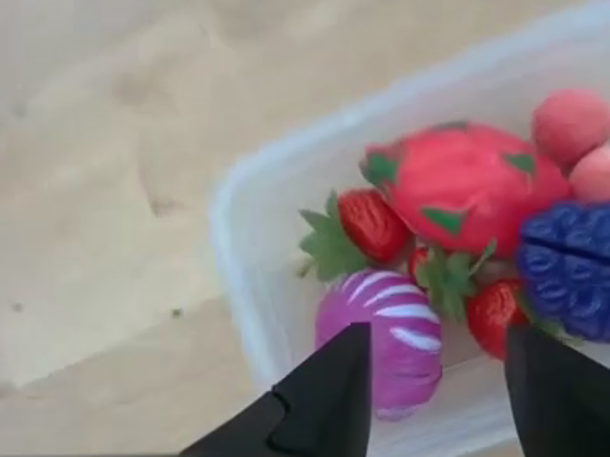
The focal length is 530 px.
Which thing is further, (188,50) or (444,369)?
(188,50)

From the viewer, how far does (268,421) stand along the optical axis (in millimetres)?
66

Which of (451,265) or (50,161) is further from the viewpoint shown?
(50,161)

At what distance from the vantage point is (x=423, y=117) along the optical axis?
0.194m

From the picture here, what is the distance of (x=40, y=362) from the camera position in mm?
278

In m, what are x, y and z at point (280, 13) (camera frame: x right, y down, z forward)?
(-0.011, -0.103, 0.267)

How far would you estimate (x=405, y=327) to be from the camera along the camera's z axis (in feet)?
0.578

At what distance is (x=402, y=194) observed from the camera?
189 millimetres

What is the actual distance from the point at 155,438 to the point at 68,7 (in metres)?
0.224

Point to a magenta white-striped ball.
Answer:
(377,334)

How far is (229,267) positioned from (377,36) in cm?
13.0

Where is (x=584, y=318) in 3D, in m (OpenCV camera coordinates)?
(0.088, 0.028, 0.155)

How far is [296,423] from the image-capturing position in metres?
0.065

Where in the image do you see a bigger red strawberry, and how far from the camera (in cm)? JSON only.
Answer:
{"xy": [464, 188], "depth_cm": 17.7}

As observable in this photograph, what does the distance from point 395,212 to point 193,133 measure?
11.8 cm

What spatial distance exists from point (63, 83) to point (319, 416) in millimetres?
282

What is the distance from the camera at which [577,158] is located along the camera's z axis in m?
0.189

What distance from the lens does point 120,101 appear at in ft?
0.942

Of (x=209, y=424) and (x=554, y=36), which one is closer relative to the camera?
(x=554, y=36)
